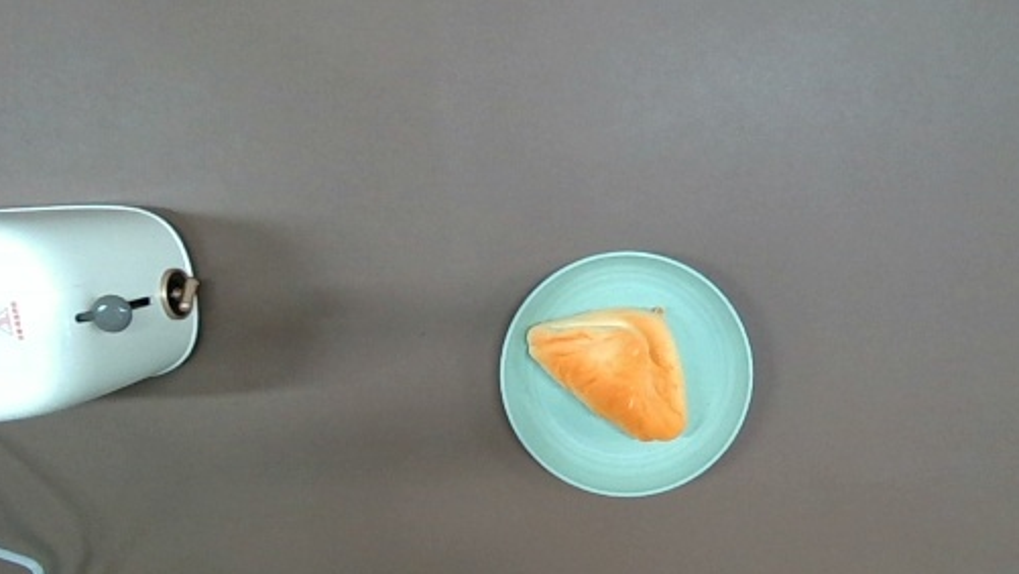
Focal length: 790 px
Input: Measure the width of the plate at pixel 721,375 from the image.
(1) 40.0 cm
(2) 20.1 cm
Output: 2
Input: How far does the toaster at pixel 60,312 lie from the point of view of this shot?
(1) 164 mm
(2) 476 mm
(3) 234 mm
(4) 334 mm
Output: 2
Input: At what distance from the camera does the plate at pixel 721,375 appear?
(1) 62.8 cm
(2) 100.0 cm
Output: 1
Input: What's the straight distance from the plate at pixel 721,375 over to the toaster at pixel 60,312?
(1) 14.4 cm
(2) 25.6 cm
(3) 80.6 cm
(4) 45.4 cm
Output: 4
